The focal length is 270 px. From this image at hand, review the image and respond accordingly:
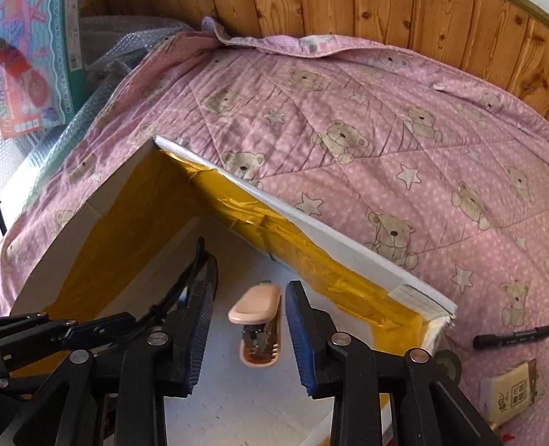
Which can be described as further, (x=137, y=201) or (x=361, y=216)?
(x=361, y=216)

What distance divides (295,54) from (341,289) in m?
0.382

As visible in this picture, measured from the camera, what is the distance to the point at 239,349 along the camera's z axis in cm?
21.1

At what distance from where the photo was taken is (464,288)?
20.8cm

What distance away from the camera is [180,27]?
1.273 feet

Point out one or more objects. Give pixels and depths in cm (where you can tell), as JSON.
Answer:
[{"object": "black marker", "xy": [512, 336]}, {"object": "small tan carton", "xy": [510, 393]}, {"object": "box", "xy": [340, 237], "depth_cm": 12.4}, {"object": "pink bear-print quilt", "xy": [399, 115], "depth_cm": 30.6}, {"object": "pink stapler", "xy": [258, 324]}]

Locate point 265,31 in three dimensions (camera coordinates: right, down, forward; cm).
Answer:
(-0.7, -36.2, 41.0)

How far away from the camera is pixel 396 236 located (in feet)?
0.799

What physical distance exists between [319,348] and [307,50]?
43.9cm

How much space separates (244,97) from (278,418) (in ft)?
1.253

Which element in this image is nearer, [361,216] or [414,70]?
[361,216]

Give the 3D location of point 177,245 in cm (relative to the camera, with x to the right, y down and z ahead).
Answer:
(-9.8, 2.3, 25.6)

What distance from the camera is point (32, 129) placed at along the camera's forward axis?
392 mm

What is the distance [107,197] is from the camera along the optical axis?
6.64 inches

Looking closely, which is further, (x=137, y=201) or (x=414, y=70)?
(x=414, y=70)

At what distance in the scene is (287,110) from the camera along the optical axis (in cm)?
32.0

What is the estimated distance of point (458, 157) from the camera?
0.275m

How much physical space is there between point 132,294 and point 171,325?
180 millimetres
